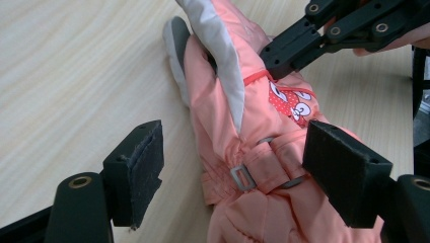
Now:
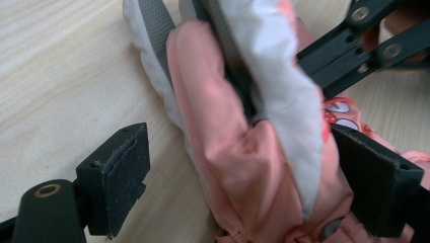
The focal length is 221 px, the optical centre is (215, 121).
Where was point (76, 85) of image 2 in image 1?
[107, 150]
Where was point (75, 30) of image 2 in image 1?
[99, 106]
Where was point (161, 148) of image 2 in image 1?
[177, 187]
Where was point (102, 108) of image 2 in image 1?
hidden
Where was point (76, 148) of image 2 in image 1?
hidden
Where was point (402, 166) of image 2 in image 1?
on the gripper
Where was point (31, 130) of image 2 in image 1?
hidden
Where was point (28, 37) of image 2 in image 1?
[68, 119]
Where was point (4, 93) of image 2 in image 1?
[60, 166]
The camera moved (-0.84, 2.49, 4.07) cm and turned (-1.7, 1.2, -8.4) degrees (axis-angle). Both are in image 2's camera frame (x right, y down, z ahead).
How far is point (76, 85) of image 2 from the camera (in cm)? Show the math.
Same point in image 1: (107, 150)
Lens distortion: small
With the camera's turn undone = (107, 150) rotated by (1.7, -1.2, 8.4) degrees = (99, 127)
Disparity in y = 127 − 85 = 42 px
Pixels from centre = 127 − 121 = 6 px
Depth = (focal length × move down − pixels from centre × move ahead) ÷ disparity = (221 × 2.49 − 6 × 4.07) ÷ 42 = (550.29 − 24.42) ÷ 42 = 525.87 ÷ 42 = 12.5 cm
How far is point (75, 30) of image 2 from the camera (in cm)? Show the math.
Same point in image 1: (99, 106)
Lens distortion: small
With the camera's turn undone = (99, 106) rotated by (1.7, -1.2, 8.4) degrees = (97, 82)
Disparity in y = 82 − 30 = 52 px
Pixels from centre = 82 − 121 = -39 px
Depth = (focal length × move down − pixels from centre × move ahead) ÷ disparity = (221 × 2.49 − (-39) × 4.07) ÷ 52 = (550.29 − (-158.73)) ÷ 52 = 709.02 ÷ 52 = 13.6 cm
